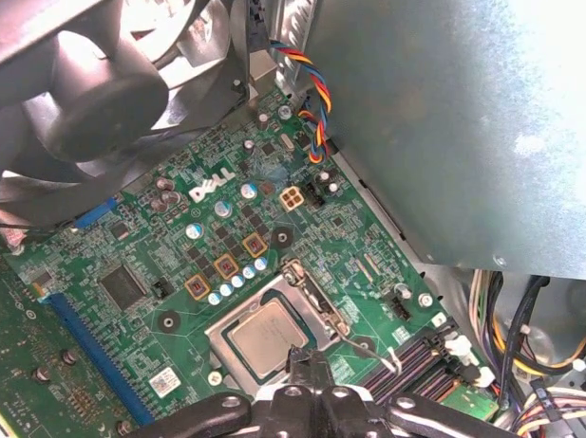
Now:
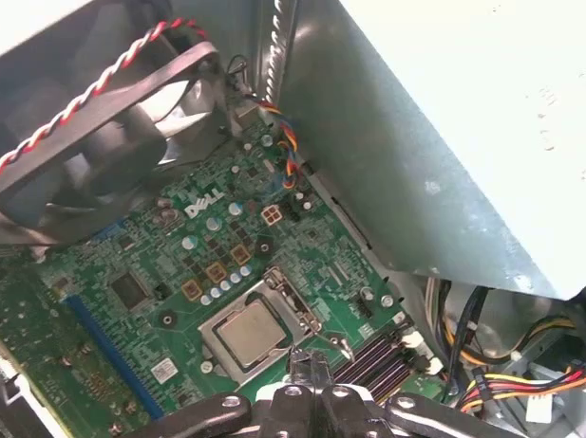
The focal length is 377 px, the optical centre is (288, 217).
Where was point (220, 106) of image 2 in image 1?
[238, 47]
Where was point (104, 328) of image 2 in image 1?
[94, 332]
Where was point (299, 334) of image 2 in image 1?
[324, 338]
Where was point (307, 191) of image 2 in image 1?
[332, 172]
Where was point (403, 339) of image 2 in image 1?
[446, 345]
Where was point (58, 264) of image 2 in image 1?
[39, 256]
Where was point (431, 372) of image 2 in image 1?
[481, 384]
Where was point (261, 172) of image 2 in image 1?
[278, 149]
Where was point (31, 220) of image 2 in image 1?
out of view
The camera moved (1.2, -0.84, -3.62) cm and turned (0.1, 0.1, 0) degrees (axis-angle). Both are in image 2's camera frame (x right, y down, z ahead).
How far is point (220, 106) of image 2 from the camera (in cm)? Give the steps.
Match in image 1: (238, 47)
Lens distortion: small
Corrected for the turn = (238, 47) rotated by (-0.1, -0.1, 0) degrees = (237, 48)
Parallax in y = 48 - 106 = -58 px
Pixels from centre = 48 - 217 = -169 px
Depth = (focal length · move down - pixels from centre · move ahead) / parallax = (377 · (-0.84) - (-169) · (-3.62)) / (-58) = (-316.68 - 611.78) / (-58) = -928.46 / (-58) = 16.0 cm
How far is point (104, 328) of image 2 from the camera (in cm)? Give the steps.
Match in image 1: (94, 332)
Lens distortion: small
Corrected for the turn = (94, 332) rotated by (-0.1, -0.1, 0) degrees = (93, 333)
Parallax in x = 93 - 104 = -11 px
Pixels from centre = 93 - 288 = -195 px
Depth = (focal length · move right - pixels from centre · move ahead) / parallax = (377 · 1.2 - (-195) · (-3.62)) / (-11) = (452.4 - 705.9) / (-11) = -253.5 / (-11) = 23.0 cm
